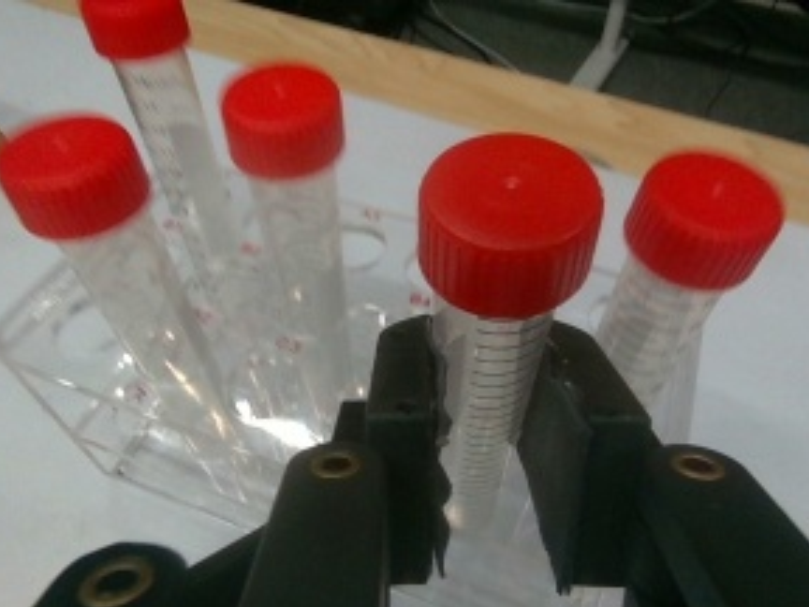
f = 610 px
Centring the smooth red plastic cap located at 709,212 horizontally in the photo means moving it to the left.
Toward the red screw cap located at 139,29, the smooth red plastic cap located at 709,212 must move in the image in this vertical direction: up.
Left/right direction to push the red screw cap located at 139,29 to the smooth red plastic cap located at 709,212: right.
